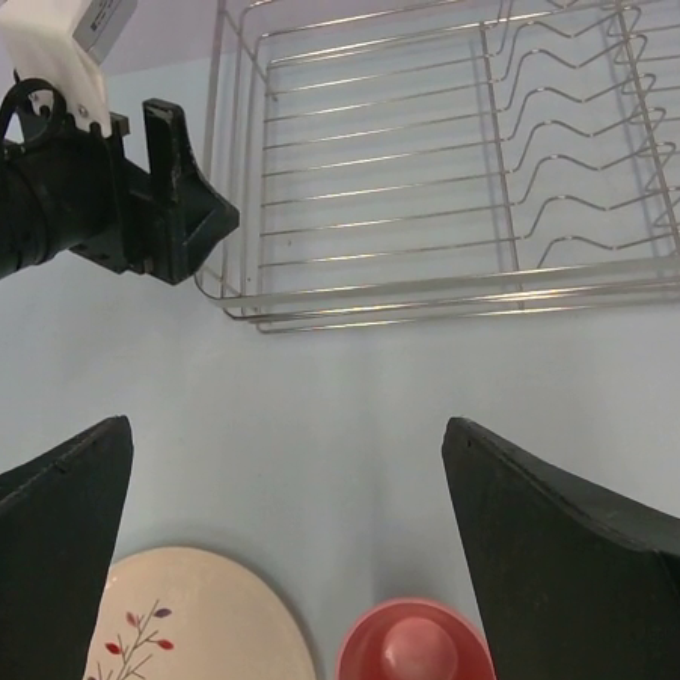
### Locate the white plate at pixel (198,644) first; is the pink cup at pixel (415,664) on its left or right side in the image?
right

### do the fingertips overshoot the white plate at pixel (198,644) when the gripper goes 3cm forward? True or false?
true

